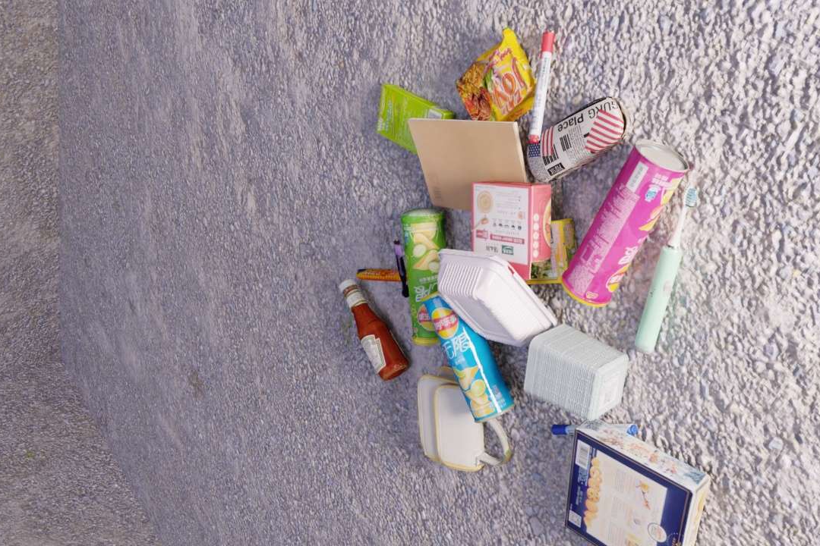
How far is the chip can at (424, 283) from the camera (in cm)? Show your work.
Opposite edges: (421, 208), (431, 345)
True size across the view ~ 22.6 cm
Size in the image = sqrt((431 - 421)**2 + (345 - 208)**2) = 137 px
Focal length ~ 700 px
Distance = focal length * true size / size in the image = 700 * 22.6 / 137 = 115.5 cm
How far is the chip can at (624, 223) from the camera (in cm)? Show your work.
Opposite edges: (668, 146), (576, 299)
True size across the view ~ 22.2 cm
Size in the image = sqrt((668 - 576)**2 + (299 - 146)**2) = 179 px
Distance = focal length * true size / size in the image = 700 * 22.2 / 179 = 86.8 cm
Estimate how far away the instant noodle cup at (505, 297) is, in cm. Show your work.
Opposite edges: (441, 249), (528, 342)
True size across the view ~ 18.3 cm
Size in the image = sqrt((528 - 441)**2 + (342 - 249)**2) = 127 px
Distance = focal length * true size / size in the image = 700 * 18.3 / 127 = 100.9 cm
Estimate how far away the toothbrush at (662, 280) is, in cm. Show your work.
Opposite edges: (690, 186), (642, 352)
True size across the view ~ 21.3 cm
Size in the image = sqrt((690 - 642)**2 + (352 - 186)**2) = 173 px
Distance = focal length * true size / size in the image = 700 * 21.3 / 173 = 86.2 cm
